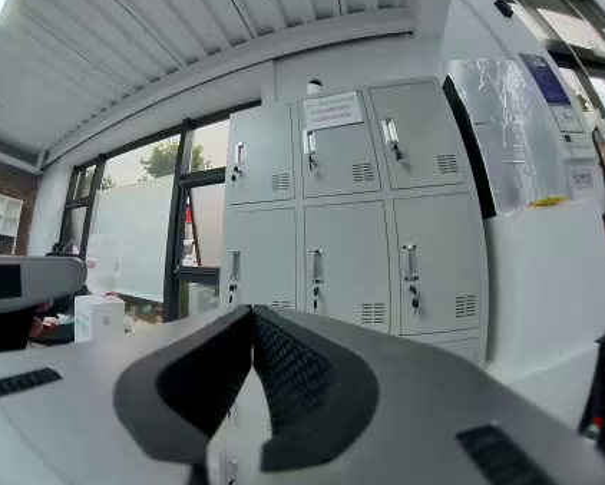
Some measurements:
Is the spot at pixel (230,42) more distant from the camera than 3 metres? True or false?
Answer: false
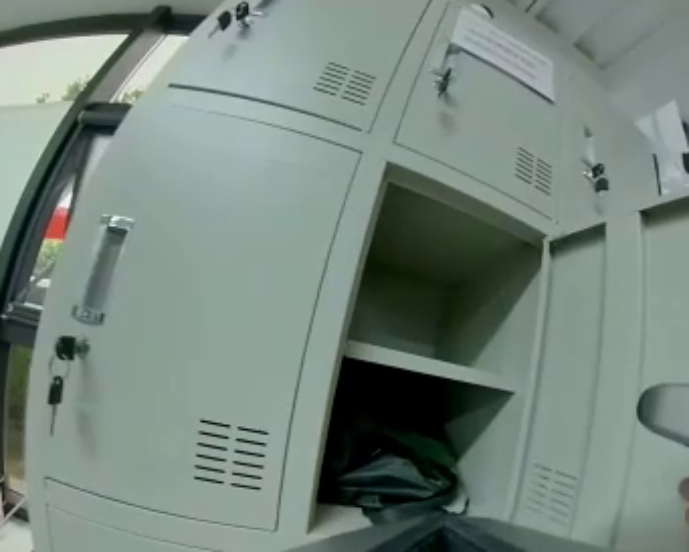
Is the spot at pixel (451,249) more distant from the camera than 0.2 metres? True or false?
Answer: true
